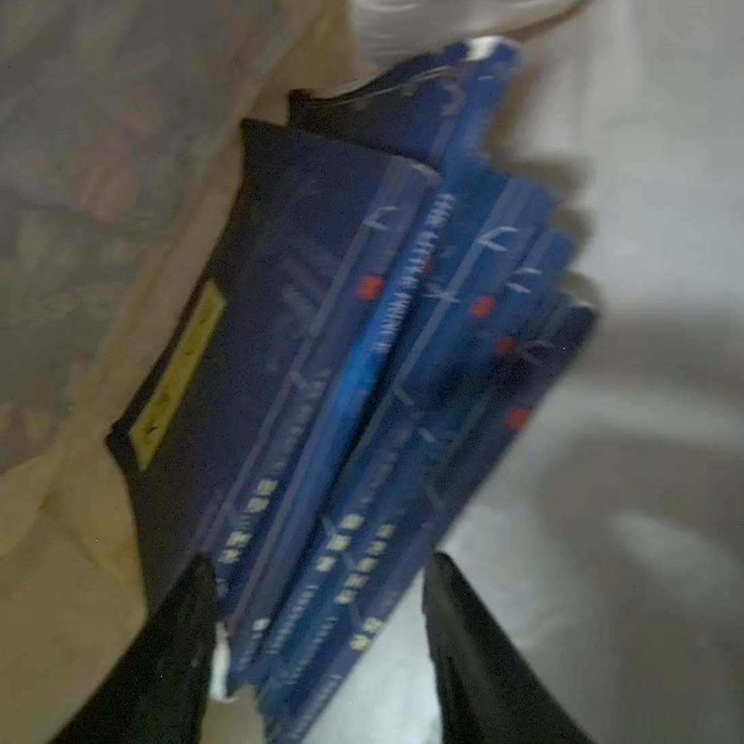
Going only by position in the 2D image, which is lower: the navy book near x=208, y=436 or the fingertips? the fingertips
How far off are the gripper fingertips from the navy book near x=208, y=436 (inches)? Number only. 3.6
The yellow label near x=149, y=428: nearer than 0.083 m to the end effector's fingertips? no
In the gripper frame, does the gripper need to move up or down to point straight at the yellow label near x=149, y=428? down
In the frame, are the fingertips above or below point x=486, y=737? above
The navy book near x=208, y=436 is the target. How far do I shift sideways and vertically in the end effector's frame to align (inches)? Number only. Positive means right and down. (-1.8, 1.0)
